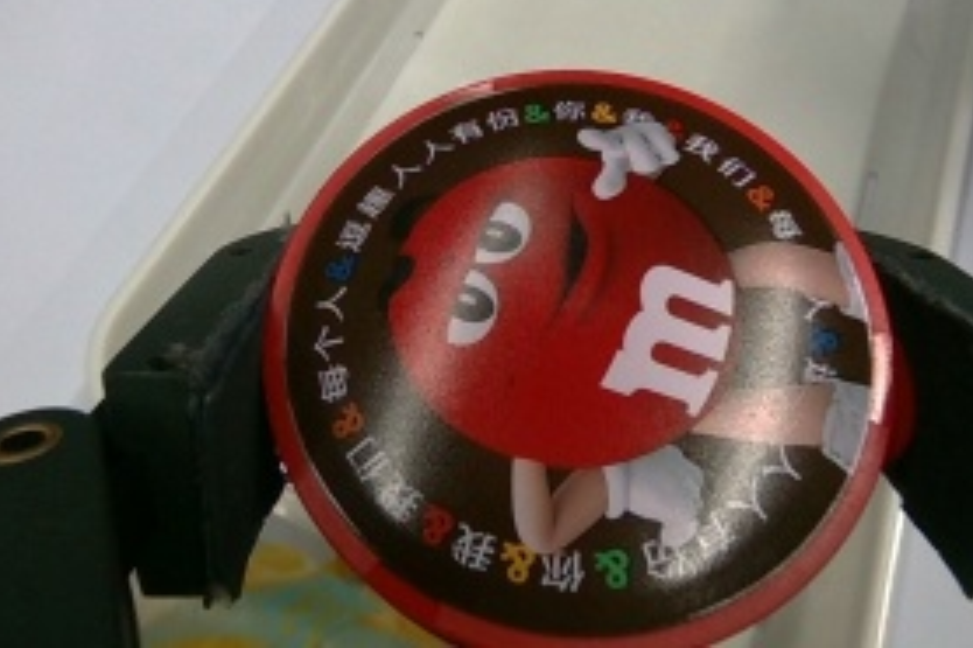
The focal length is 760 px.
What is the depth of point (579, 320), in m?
0.074
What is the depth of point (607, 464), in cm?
6.8
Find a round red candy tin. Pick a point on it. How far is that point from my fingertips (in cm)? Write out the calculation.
Where the fingertips would meet: at (565, 278), depth ~ 11.4 cm
Round red candy tin: at (579, 359), depth ~ 7.2 cm
Forward = object depth - fingertip depth = 7.2 - 11.4 = -4.2 cm
Right of the fingertips ~ -0.2 cm
Down from the fingertips ~ 0.5 cm
Total distance = sqrt(forward**2 + right**2 + down**2) = sqrt((-4.2)**2 + (-0.2)**2 + 0.5**2) = 4.2 cm
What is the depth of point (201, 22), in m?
0.321
